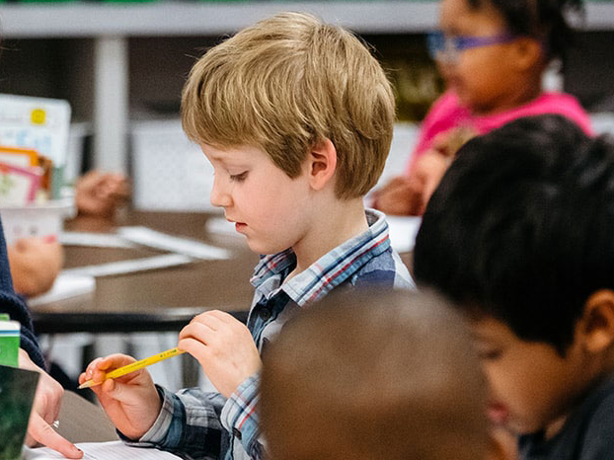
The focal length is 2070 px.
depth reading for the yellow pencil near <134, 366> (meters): 1.82
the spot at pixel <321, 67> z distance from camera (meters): 1.97
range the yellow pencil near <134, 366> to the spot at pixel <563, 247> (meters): 0.45
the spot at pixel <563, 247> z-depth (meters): 1.50
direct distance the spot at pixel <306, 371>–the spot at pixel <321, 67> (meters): 0.66
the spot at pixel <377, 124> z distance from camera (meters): 1.98
